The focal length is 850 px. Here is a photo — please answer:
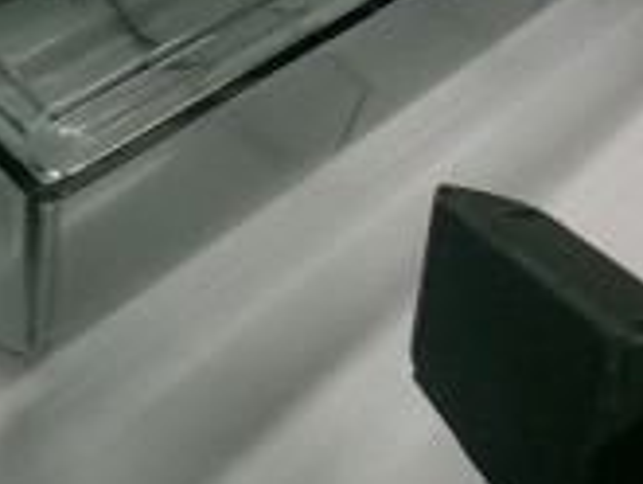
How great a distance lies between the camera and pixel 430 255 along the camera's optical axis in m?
0.09

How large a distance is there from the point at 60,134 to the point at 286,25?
0.03 meters

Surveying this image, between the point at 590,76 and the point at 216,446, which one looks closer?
the point at 216,446

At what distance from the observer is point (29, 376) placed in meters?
0.12

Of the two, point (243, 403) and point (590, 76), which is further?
point (590, 76)

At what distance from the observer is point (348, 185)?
6.12 inches

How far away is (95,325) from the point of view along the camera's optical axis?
0.12m

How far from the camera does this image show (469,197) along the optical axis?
9.3 cm

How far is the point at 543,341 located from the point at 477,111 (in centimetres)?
10.7

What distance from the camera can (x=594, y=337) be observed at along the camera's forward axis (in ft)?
0.23

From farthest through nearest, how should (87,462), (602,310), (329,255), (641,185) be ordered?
(641,185) → (329,255) → (87,462) → (602,310)

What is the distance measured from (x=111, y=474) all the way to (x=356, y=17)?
0.07 metres

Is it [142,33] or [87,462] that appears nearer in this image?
[87,462]

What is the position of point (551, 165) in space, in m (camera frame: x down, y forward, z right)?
(-0.014, 0.172, 0.041)

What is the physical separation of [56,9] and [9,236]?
0.08 meters

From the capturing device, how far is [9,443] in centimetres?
10.9

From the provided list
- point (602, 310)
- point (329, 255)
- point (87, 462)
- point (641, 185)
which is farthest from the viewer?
point (641, 185)

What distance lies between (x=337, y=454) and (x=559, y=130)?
8.7 centimetres

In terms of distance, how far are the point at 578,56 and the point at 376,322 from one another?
0.09 metres

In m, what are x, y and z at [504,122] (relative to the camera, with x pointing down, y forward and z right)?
(-0.023, 0.176, 0.034)

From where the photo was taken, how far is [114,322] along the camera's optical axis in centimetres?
12.5

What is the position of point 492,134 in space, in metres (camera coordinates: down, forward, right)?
(-0.020, 0.173, 0.031)

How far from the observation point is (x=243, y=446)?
11.9cm
